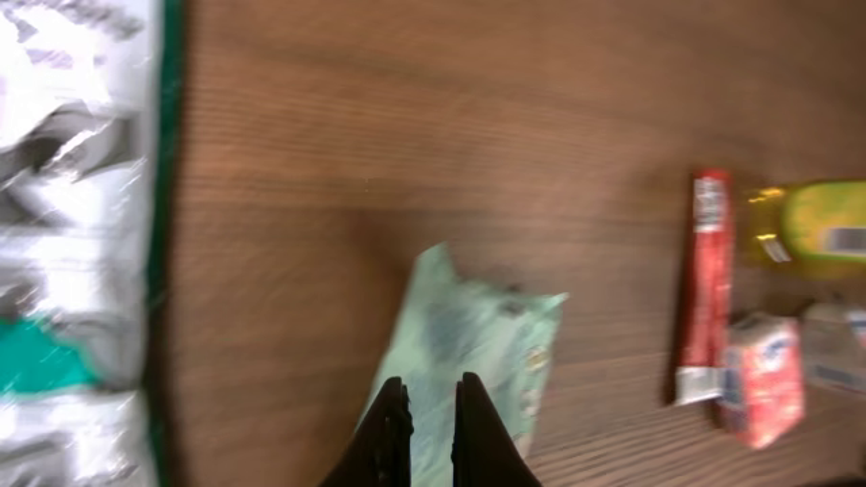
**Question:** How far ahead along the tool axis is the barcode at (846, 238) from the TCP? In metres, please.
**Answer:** ~0.156 m

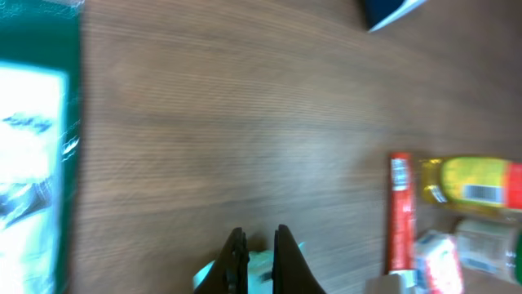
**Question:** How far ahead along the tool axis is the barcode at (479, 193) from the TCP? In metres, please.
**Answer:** ~0.145 m

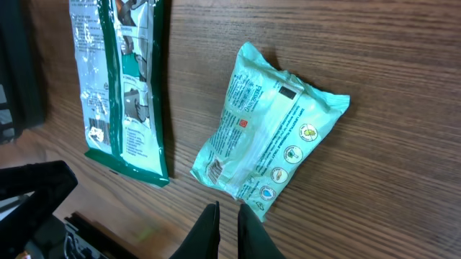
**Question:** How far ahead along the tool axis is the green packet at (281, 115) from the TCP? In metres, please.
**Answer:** ~0.076 m

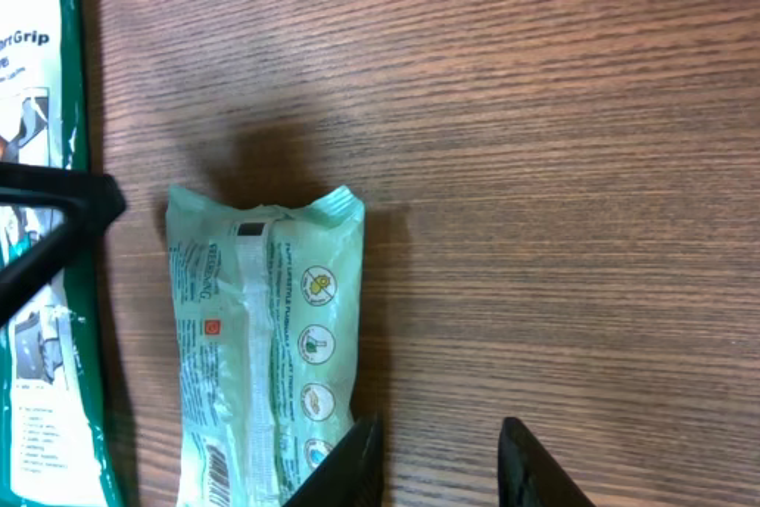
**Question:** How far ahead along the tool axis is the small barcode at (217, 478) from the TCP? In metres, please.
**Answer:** ~0.052 m

